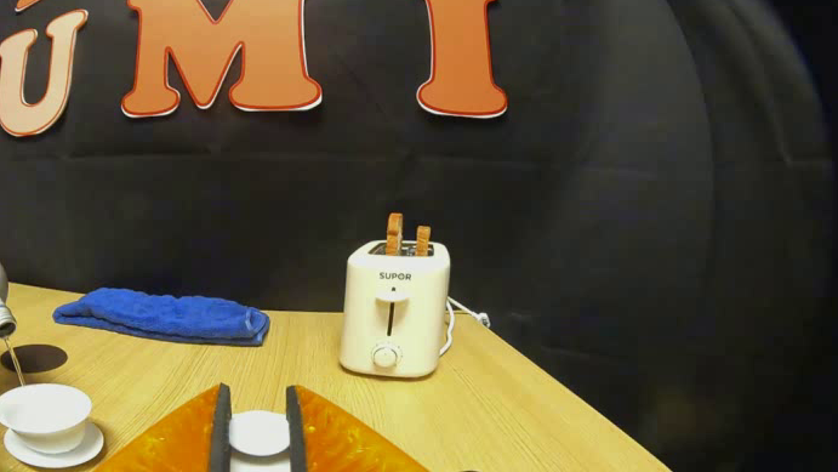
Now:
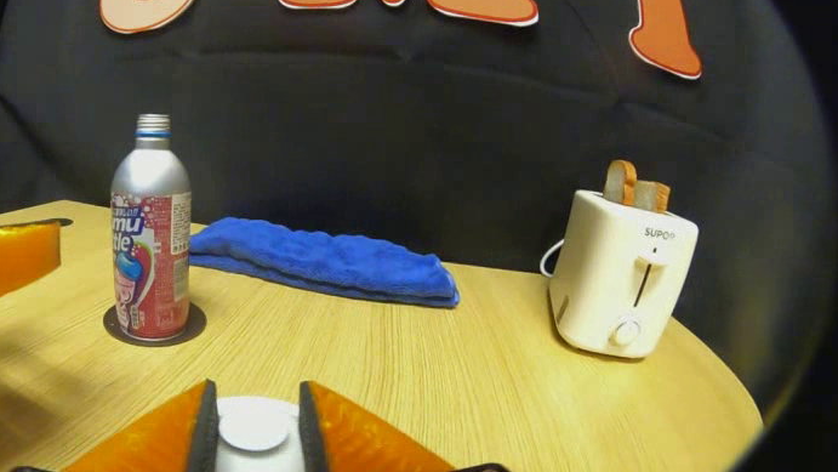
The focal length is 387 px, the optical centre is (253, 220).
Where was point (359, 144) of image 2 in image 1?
[187, 224]
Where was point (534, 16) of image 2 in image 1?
[317, 98]
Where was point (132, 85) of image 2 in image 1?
[23, 182]
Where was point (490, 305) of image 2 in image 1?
[295, 341]
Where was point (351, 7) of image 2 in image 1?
[173, 113]
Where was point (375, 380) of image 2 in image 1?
[168, 394]
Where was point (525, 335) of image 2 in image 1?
[316, 364]
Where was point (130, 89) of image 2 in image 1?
[22, 185]
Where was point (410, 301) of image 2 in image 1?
[221, 342]
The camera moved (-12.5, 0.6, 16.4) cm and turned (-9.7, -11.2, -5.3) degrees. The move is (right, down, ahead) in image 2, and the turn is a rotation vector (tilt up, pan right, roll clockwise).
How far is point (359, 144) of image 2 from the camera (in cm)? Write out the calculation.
Match in image 1: (187, 224)
Lens distortion: too large to triangulate
Depth by eye: about 51.0 cm
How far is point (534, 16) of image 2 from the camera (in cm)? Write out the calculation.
Match in image 1: (317, 98)
Lens distortion: too large to triangulate
Depth by eye: about 32.7 cm
